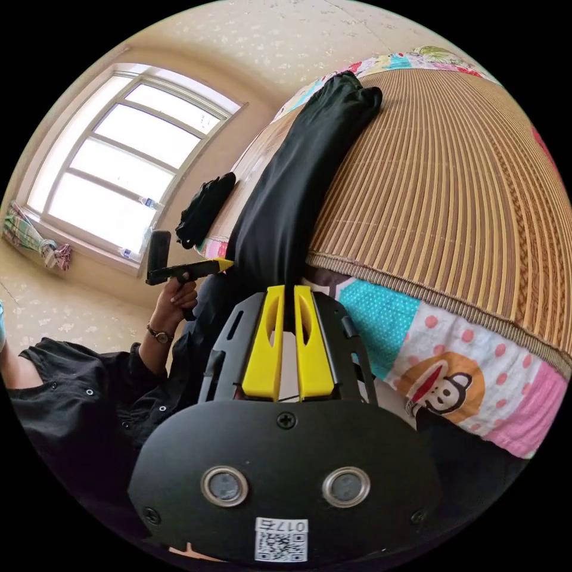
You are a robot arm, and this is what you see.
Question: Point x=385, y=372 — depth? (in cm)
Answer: 10.8 cm.

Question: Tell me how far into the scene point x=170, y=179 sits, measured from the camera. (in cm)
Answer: 103.8 cm.

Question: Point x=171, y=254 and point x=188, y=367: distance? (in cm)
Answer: 123.5 cm.

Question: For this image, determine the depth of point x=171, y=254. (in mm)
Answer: 1170 mm.

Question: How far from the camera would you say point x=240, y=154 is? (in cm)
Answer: 111.3 cm.

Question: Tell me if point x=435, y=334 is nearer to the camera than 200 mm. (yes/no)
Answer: Yes.

